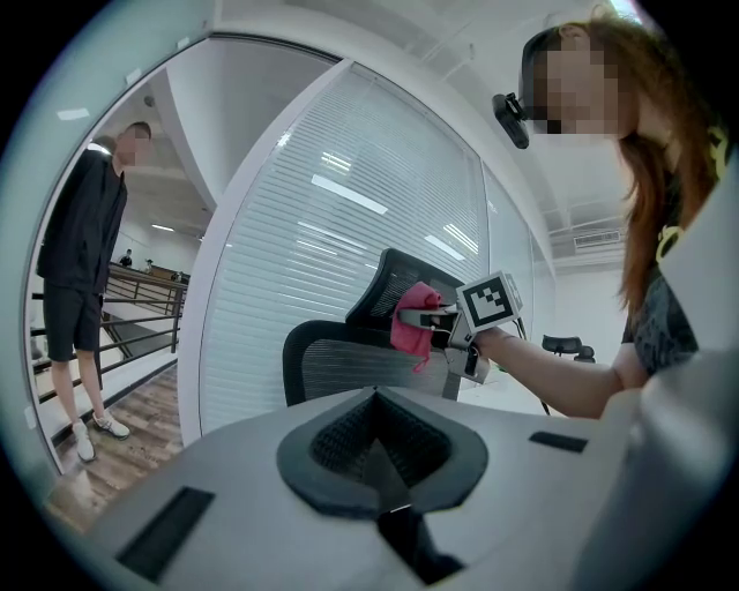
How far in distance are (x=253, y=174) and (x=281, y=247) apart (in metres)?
0.207

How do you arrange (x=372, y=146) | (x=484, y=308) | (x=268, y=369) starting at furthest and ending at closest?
(x=372, y=146), (x=268, y=369), (x=484, y=308)

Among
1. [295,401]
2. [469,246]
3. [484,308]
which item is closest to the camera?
[484,308]

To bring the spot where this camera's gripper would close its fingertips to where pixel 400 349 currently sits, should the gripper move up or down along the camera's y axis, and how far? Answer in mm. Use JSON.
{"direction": "down", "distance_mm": 43}

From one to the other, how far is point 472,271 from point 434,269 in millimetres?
545

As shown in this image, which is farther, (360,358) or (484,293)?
(360,358)

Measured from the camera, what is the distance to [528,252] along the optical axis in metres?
1.412

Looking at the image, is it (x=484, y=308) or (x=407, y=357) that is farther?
(x=407, y=357)

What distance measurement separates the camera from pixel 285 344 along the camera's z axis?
0.937 ft

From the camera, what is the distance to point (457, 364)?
246 millimetres

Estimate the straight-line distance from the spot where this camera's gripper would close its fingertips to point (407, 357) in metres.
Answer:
0.359

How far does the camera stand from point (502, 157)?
134.2 cm

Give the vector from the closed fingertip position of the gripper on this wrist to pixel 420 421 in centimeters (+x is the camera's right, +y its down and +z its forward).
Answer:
(1.4, 0.4, -4.2)

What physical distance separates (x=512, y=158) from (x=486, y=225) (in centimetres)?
187.0

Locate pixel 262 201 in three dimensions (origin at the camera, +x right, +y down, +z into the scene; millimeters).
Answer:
(-274, -238, 362)

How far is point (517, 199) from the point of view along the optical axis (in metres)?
1.369

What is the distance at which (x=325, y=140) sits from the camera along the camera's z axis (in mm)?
454

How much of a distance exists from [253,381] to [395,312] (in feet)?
1.168

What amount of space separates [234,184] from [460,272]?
866 millimetres

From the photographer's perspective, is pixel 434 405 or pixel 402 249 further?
pixel 402 249

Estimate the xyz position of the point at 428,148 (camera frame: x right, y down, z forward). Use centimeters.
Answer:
(29.8, -78.5, 73.4)

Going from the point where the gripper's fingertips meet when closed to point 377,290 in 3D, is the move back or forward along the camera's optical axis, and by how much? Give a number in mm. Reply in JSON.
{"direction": "forward", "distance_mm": 182}

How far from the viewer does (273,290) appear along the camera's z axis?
37.2cm

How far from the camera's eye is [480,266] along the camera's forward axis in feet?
2.752

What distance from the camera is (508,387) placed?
0.697 meters

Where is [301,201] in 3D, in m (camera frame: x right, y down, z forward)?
(-0.190, -0.257, 0.418)

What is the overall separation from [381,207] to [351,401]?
0.590 meters
